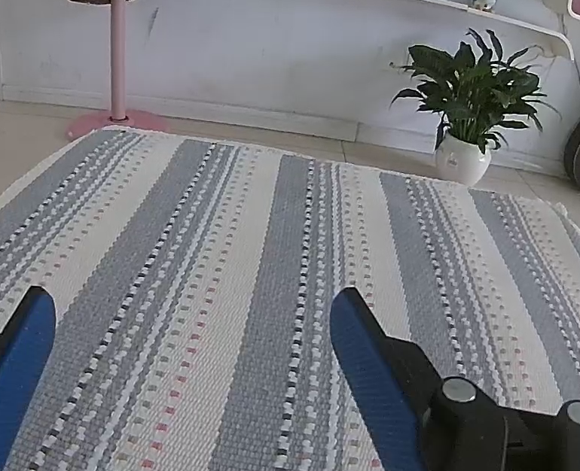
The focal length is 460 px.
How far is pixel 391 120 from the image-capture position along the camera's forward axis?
1733mm

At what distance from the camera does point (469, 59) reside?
1421mm

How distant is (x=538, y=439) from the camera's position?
0.234 feet

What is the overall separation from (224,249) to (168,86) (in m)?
1.467

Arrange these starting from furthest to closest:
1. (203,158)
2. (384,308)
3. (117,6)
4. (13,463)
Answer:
1. (117,6)
2. (203,158)
3. (384,308)
4. (13,463)

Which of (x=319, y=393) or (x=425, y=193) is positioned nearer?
(x=319, y=393)

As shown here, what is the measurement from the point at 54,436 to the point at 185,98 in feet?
5.392

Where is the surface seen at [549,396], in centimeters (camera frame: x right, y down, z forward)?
(20.0, 12.4, 29.7)

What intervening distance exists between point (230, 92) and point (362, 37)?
0.541m

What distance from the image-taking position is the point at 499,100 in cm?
126.4

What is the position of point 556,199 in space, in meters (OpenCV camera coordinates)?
(1.065, -0.106, 1.623)

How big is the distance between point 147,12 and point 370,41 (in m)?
0.839

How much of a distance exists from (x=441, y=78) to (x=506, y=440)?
1494 mm

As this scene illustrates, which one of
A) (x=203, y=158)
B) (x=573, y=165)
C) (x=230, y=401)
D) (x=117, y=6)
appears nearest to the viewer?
(x=230, y=401)

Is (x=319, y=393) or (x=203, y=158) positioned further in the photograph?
(x=203, y=158)

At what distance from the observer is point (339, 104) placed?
1707 millimetres

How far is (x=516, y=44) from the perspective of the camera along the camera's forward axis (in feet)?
5.076

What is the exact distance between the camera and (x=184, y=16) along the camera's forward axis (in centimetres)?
153.6

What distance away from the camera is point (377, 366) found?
9.1 centimetres

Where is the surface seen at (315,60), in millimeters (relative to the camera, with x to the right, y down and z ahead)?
(111, -633, 1622)

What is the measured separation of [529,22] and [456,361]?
1.692 metres

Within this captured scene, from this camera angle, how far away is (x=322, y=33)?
5.146ft

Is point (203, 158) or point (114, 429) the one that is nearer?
point (114, 429)
